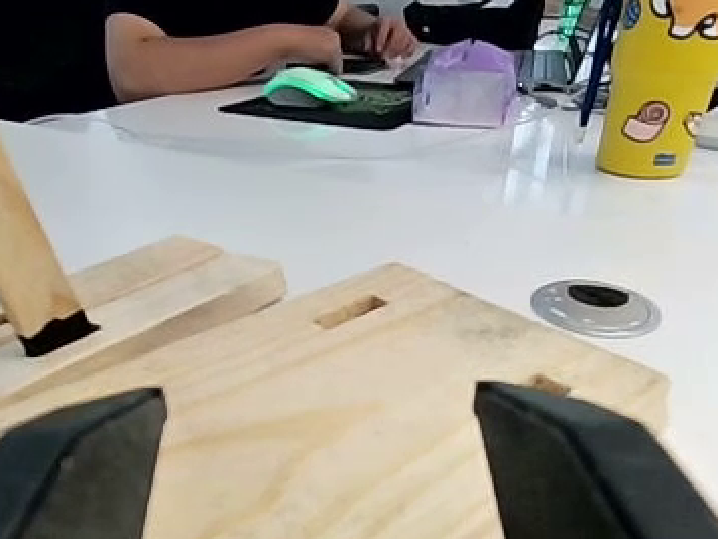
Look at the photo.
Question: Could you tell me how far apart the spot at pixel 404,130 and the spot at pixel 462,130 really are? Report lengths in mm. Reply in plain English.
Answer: The distance is about 62 mm.

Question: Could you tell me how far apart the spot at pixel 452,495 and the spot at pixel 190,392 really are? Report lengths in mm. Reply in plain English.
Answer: The distance is about 94 mm.

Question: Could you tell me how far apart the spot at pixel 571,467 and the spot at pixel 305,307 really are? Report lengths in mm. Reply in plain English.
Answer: The distance is about 198 mm.

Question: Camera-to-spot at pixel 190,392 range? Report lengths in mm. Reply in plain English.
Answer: The spot at pixel 190,392 sits about 201 mm away.

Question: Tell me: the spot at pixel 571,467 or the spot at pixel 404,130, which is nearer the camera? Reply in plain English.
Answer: The spot at pixel 571,467 is closer.

